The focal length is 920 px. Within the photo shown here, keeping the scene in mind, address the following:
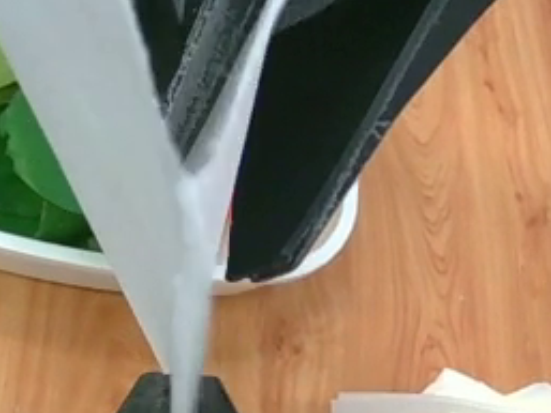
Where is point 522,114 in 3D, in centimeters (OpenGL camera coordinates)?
(18.2, 6.7, -72.1)

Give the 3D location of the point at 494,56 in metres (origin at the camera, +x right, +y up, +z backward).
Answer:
(0.165, 0.113, -0.743)

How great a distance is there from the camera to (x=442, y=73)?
71.3 cm

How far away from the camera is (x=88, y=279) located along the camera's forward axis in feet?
1.563

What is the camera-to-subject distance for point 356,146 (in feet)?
0.612

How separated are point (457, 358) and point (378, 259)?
8.0cm

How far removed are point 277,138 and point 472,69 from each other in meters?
0.556

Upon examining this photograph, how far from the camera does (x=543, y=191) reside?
691 mm

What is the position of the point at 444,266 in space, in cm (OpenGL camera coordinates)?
(11.1, -4.1, -62.6)

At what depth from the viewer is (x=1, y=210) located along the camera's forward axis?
17.88 inches

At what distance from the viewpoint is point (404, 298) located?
0.602m

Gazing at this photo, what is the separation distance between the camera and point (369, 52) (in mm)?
190

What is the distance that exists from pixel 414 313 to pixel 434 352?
0.028m

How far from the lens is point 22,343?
498mm

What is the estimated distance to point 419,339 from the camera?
1.940 ft
